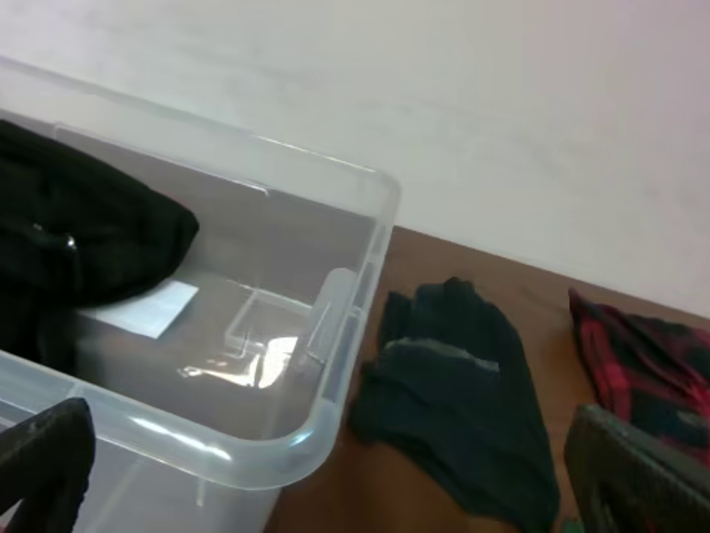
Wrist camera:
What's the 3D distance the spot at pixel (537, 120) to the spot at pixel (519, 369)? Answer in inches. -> 12.2
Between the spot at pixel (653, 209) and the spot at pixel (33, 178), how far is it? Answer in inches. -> 25.0
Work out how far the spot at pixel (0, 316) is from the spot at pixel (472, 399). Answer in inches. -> 11.5
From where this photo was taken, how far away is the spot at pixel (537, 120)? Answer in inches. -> 21.6
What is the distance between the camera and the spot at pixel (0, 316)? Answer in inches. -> 10.1
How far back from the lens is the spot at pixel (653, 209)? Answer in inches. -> 22.7
